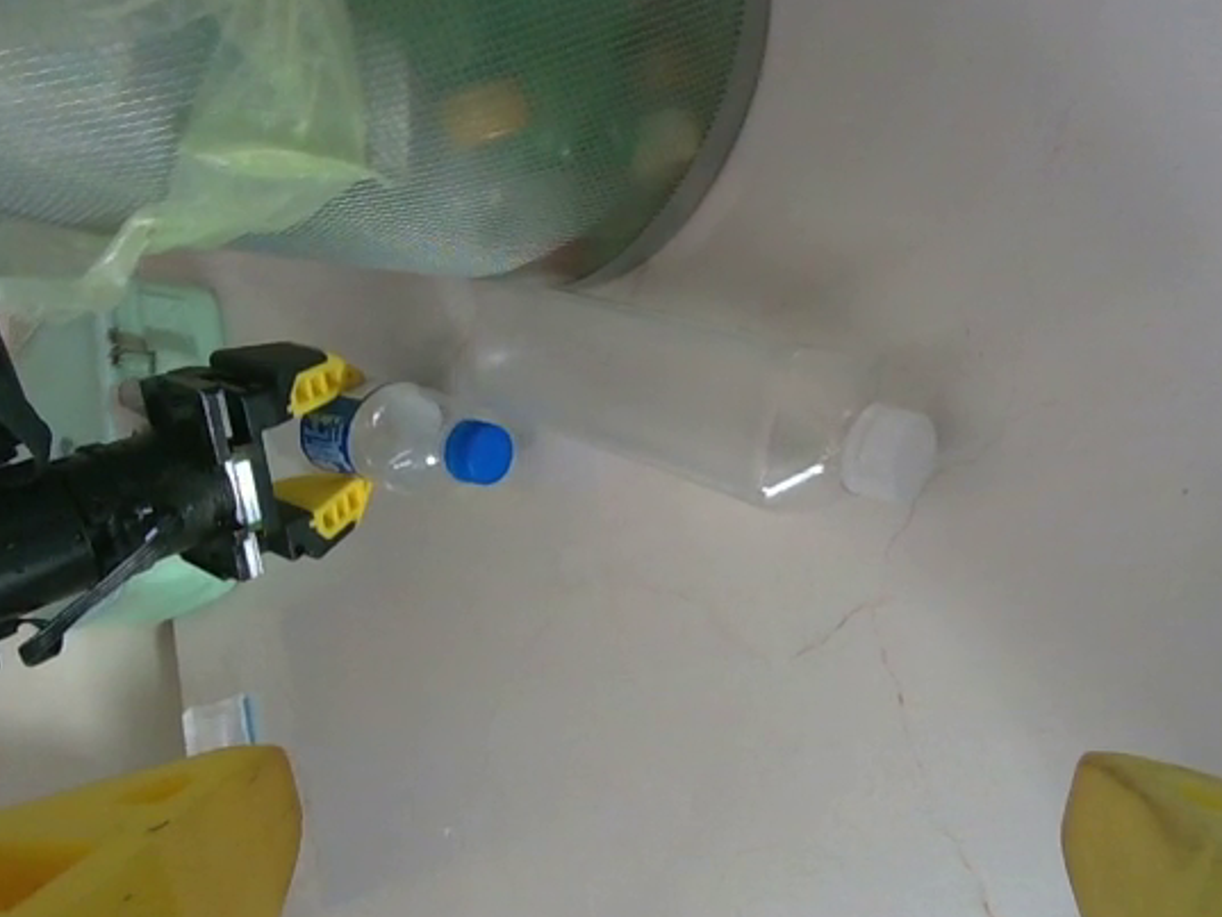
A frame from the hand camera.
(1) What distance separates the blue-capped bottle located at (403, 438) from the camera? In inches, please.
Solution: 16.7 inches.
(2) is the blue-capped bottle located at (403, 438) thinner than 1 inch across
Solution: No.
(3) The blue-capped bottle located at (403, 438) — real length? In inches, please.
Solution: 3.9 inches.
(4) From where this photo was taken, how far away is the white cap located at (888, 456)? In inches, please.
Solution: 11.0 inches.
